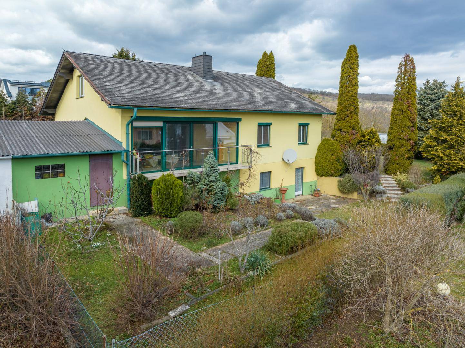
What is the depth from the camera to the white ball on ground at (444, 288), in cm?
650.4
